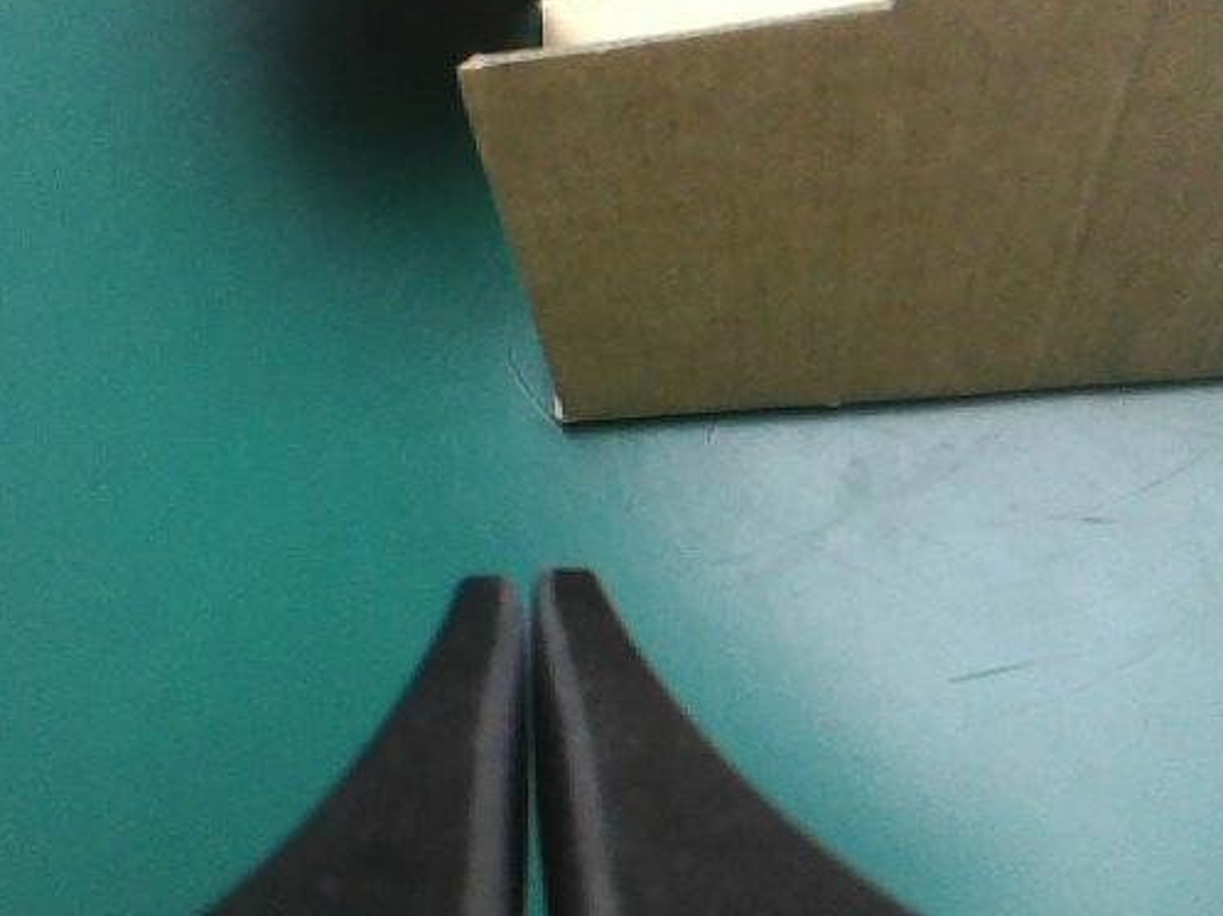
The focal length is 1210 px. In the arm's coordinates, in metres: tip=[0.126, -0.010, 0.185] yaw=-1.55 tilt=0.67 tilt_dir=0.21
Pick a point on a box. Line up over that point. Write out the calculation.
Box: pixel (897, 109)
Going straight down, the gripper lands at: (620, 684)
Error right in the image ≈ 0.049 m
Error up in the image ≈ 0.073 m
Image right, in the arm's axes = (cos(yaw), sin(yaw)) = (cos(-1.55), sin(-1.55)) = (0.021, -1.000)
Image up, in the arm's axes = (-sin(yaw), cos(yaw)) = (1.000, 0.021)
Move = error right · image right + error up · image up = 0.049 · (0.021, -1.000) + 0.073 · (1.000, 0.021) = (0.074, -0.047) m
Target = tip + move = (0.126, -0.010) + (0.074, -0.047) = (0.200, -0.057) m
Length of the move = √(0.074² + (-0.047)²) = 0.088 m
Lined up before moving (within 0.02 m)? 0.088 ≥ 0.02, so no
